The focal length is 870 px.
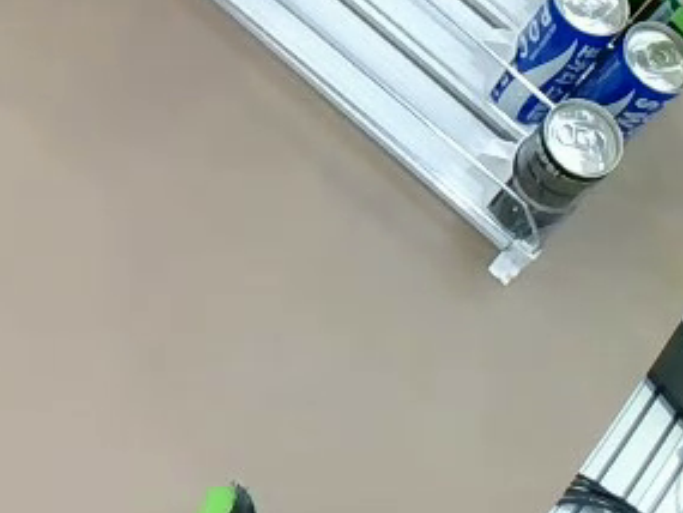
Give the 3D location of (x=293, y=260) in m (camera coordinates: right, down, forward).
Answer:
(-0.032, 0.002, 0.581)

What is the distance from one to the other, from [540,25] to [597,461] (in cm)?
39.7

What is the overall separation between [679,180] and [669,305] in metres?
0.106

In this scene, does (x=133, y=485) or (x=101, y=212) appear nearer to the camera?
(x=133, y=485)

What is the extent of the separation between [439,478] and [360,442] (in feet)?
0.189

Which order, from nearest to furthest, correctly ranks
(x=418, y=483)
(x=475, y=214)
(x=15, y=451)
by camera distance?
(x=15, y=451) < (x=418, y=483) < (x=475, y=214)

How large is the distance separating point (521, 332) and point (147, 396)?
0.842ft

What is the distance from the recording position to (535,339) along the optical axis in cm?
59.5

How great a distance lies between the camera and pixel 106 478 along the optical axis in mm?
519

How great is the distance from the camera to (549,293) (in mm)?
607

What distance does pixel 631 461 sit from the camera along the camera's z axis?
736 millimetres

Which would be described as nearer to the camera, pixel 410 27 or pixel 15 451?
pixel 15 451

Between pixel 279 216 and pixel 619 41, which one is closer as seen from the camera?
pixel 619 41

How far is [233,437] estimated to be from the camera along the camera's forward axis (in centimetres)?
54.1

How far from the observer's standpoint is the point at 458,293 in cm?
59.5

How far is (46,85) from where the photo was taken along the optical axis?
583 millimetres

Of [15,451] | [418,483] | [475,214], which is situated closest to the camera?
[15,451]

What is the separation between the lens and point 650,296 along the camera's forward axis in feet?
2.037

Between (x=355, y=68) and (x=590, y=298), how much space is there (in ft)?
0.785

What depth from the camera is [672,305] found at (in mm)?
621

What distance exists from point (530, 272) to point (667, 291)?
0.113 meters

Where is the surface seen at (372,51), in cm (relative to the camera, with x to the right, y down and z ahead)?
(2.2, -15.1, 62.9)

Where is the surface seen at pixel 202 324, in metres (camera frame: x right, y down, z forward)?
(-0.090, 0.044, 0.558)
